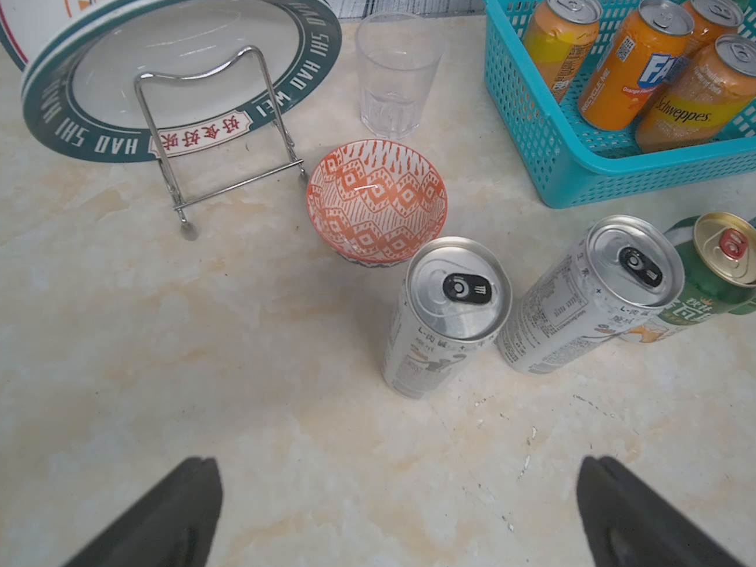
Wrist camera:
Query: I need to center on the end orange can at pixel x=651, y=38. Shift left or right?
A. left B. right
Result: B
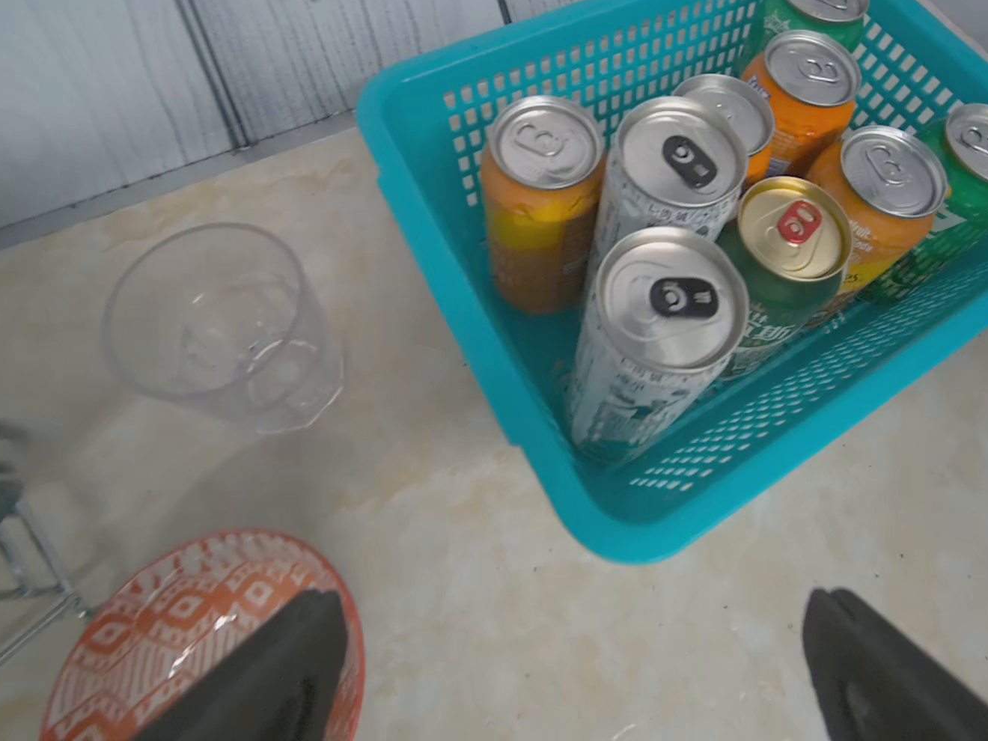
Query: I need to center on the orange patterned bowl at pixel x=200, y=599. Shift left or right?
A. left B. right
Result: A
